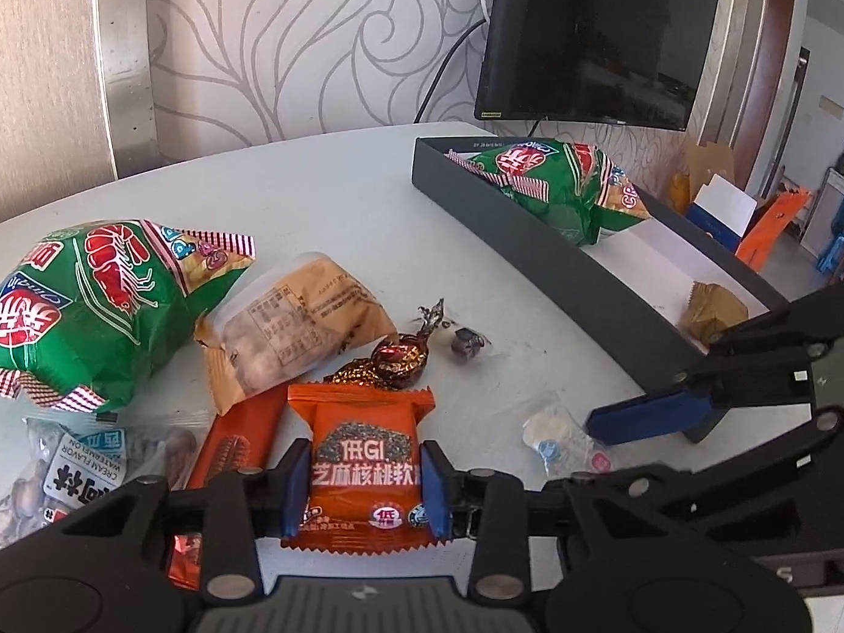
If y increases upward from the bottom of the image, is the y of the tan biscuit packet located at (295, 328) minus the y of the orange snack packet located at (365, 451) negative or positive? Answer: positive
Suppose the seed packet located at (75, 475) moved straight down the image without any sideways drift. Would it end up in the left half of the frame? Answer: yes
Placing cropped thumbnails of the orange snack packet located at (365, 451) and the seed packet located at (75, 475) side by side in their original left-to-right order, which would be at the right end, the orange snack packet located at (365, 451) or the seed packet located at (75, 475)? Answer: the orange snack packet
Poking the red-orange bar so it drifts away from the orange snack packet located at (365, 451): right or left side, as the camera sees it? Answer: right
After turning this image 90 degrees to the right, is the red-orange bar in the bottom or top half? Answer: top
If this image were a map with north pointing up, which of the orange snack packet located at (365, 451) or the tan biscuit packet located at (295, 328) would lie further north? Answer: the tan biscuit packet
